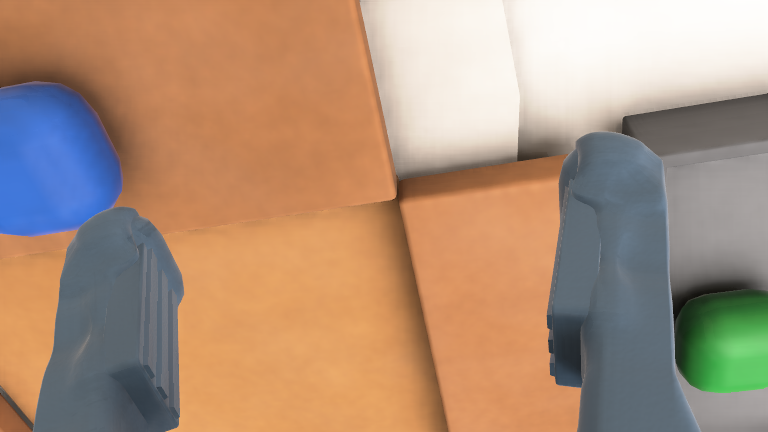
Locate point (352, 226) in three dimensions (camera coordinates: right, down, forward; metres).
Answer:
(-0.011, 0.004, 0.216)

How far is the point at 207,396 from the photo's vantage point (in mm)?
271

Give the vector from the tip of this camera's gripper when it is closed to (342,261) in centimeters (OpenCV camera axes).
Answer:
(-1.0, 1.6, 10.3)

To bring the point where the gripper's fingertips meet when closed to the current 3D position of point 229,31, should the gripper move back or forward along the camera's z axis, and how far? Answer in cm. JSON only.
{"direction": "forward", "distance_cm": 4.0}

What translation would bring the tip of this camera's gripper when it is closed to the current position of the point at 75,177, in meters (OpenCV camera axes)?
(-0.072, -0.010, 0.038)

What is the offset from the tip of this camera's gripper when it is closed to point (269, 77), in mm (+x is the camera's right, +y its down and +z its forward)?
(-26, -36, 47)

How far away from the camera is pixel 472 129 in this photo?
0.648 feet

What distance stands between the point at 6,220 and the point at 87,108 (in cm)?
3.5

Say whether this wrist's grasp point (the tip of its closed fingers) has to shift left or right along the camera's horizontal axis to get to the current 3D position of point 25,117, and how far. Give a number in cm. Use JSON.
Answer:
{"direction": "left", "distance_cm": 8.0}

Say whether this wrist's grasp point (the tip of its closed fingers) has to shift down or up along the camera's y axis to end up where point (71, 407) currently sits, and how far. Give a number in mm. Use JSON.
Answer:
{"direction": "down", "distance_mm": 26}

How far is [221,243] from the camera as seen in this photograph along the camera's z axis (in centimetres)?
22.1

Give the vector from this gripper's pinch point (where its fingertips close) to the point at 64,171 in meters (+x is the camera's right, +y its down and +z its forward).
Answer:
(-0.073, -0.011, 0.035)

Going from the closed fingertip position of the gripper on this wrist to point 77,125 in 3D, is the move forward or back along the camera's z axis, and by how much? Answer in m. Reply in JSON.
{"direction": "forward", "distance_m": 0.036}

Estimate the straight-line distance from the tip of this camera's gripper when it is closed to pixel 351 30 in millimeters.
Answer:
61

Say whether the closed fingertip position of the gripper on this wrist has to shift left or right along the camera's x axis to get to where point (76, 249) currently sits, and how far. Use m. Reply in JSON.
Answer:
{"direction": "left", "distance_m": 0.049}

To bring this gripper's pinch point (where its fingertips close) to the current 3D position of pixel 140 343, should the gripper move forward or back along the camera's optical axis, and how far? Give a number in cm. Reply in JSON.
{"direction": "back", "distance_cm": 2.8}

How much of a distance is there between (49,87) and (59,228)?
36 millimetres

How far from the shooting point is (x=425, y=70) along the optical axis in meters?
0.186

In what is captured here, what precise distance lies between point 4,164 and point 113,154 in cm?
2.6

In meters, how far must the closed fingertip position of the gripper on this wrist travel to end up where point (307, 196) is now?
0.073
